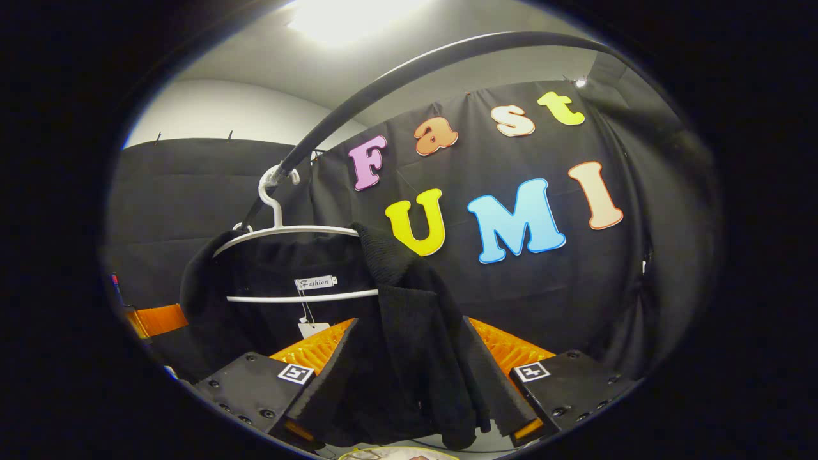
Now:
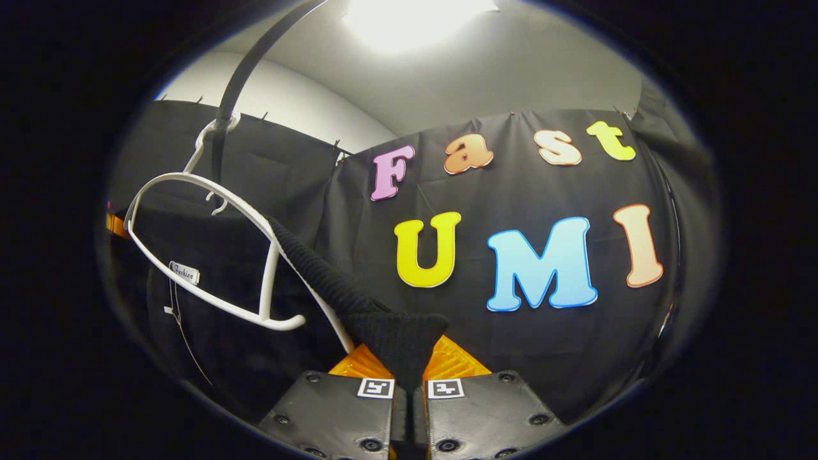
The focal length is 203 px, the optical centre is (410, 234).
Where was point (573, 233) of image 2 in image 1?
[535, 191]
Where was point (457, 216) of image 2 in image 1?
[438, 191]
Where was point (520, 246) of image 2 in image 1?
[495, 208]
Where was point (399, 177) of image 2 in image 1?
[377, 166]
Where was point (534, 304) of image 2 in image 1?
[516, 252]
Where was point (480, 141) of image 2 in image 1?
[443, 123]
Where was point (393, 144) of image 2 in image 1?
[364, 136]
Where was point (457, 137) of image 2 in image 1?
[422, 122]
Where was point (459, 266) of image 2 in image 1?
[449, 231]
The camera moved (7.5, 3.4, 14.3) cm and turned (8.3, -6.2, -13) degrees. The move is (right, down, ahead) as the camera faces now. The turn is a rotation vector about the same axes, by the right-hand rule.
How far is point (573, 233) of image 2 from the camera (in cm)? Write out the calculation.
Match in image 1: (535, 191)
Lens distortion: too large to triangulate
Estimated depth ≈ 47.5 cm
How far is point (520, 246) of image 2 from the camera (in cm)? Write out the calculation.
Match in image 1: (495, 208)
Lens distortion: too large to triangulate
Estimated depth ≈ 57.8 cm
